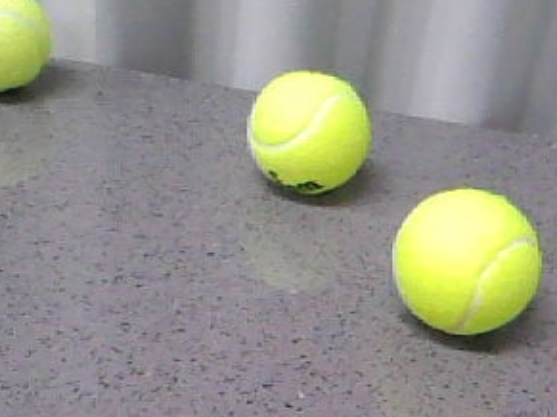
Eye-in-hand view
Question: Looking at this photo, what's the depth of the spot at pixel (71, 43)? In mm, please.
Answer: 660

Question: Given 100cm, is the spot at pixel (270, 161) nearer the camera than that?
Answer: yes

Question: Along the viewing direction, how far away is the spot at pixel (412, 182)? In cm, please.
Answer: 56.3

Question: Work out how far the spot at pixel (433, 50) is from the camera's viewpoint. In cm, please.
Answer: 63.9

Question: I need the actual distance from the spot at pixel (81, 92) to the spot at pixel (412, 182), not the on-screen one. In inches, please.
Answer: 8.6

